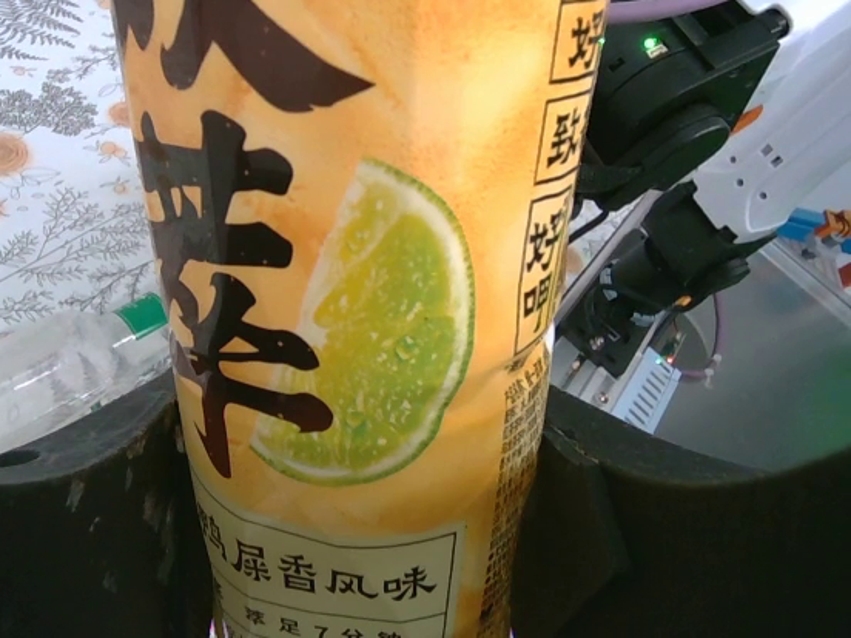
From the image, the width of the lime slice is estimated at 1.9cm.
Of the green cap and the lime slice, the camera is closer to the lime slice.
